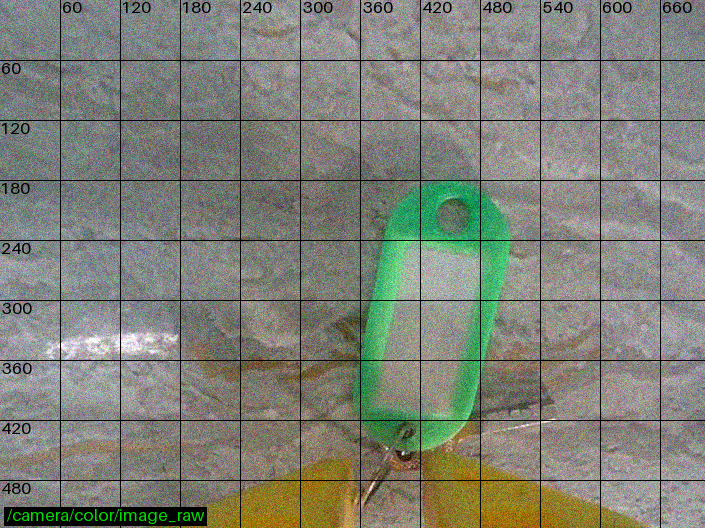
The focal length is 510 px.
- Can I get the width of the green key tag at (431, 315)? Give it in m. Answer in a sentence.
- The breadth of the green key tag at (431, 315) is about 0.022 m.
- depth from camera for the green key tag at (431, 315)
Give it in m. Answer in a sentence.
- The green key tag at (431, 315) appears at a camera distance of 0.091 m.
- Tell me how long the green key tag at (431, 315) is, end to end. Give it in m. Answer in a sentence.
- At its longest, the green key tag at (431, 315) measures roughly 0.051 m.
